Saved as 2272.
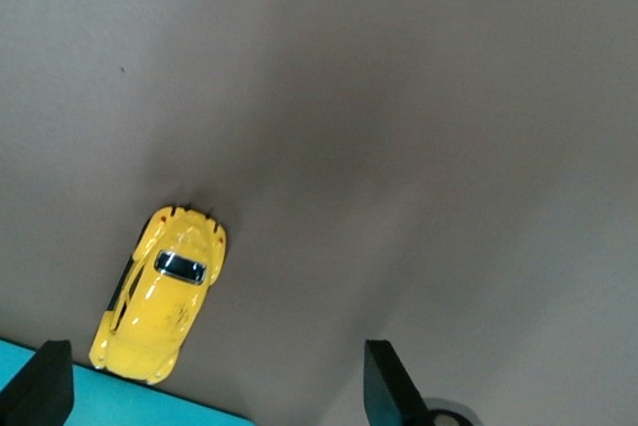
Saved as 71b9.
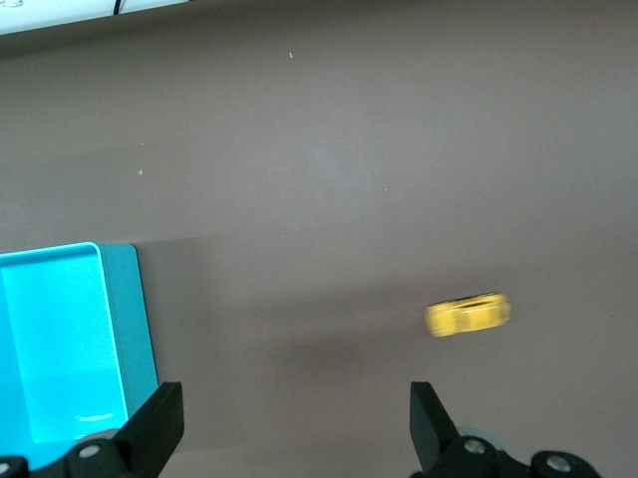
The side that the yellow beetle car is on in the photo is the right.
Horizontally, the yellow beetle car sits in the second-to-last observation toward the left.
